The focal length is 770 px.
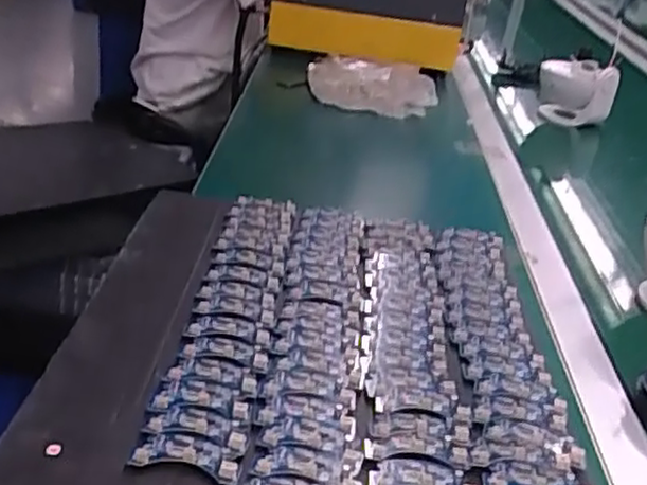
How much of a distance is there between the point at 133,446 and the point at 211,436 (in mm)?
47

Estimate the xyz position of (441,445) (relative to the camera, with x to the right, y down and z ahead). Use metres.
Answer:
(0.074, 0.129, 0.493)

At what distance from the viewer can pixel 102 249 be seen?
104.8 cm

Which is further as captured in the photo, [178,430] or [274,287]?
[274,287]

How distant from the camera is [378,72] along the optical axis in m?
1.262

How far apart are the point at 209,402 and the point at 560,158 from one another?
0.992 metres

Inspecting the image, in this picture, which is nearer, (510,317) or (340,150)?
(510,317)

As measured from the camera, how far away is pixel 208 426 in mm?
478

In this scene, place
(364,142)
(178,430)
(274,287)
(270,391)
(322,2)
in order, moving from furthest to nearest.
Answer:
(322,2), (364,142), (274,287), (270,391), (178,430)

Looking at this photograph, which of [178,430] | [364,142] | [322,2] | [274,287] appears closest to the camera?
[178,430]

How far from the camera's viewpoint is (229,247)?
0.700 meters

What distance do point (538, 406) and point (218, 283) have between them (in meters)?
0.268

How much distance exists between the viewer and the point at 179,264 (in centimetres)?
65.2

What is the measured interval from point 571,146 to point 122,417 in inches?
39.58

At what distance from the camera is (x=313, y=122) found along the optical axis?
1.203 meters

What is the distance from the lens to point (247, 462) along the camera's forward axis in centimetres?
45.4

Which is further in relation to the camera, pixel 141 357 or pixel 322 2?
pixel 322 2

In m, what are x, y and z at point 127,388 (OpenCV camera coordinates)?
(-0.129, 0.096, 0.506)

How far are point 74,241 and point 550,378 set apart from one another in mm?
691

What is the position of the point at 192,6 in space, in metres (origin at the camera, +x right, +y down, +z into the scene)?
(-0.312, -0.560, 1.828)

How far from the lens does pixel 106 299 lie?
1.977 ft

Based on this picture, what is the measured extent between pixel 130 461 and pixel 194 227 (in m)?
0.305

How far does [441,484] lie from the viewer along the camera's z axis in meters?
0.461
